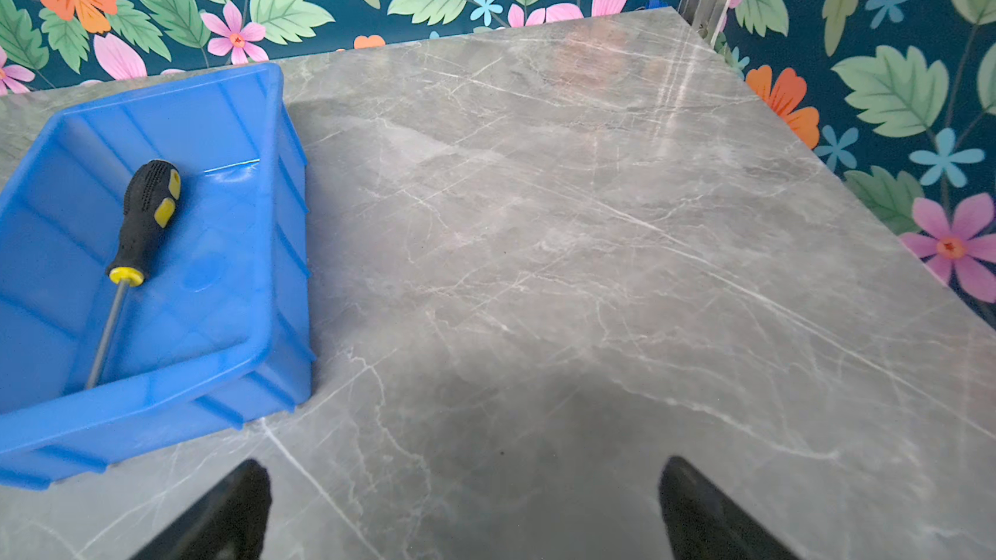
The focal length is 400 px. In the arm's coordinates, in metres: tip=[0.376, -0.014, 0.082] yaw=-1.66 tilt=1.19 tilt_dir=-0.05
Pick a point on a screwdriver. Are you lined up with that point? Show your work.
Screwdriver: at (154, 185)
Spot straight below the gripper: (466, 529)
Offset right in the picture ≈ -0.186 m
Offset up in the picture ≈ 0.165 m
Picture right, in the arm's axes = (cos(yaw), sin(yaw)) = (cos(-1.66), sin(-1.66)) = (-0.089, -0.996)
Picture up, in the arm's axes = (-sin(yaw), cos(yaw)) = (0.996, -0.089)
Move = offset right × picture right + offset up × picture up = -0.186 × (-0.089, -0.996) + 0.165 × (0.996, -0.089) = (0.181, 0.171) m
Target = tip + move = (0.376, -0.014) + (0.181, 0.171) = (0.557, 0.157) m
Distance to move = √(0.181² + 0.171²) = 0.249 m
Lined up (within 0.02 m)? 0.249 ≥ 0.02, so no
